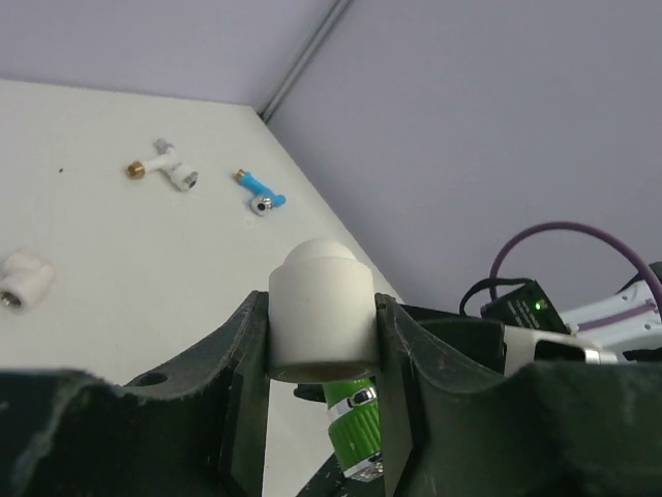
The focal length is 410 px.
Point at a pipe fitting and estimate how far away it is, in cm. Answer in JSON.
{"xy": [321, 311], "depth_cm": 12.5}
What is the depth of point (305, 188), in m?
0.913
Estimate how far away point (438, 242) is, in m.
0.883
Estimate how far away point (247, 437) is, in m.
0.093
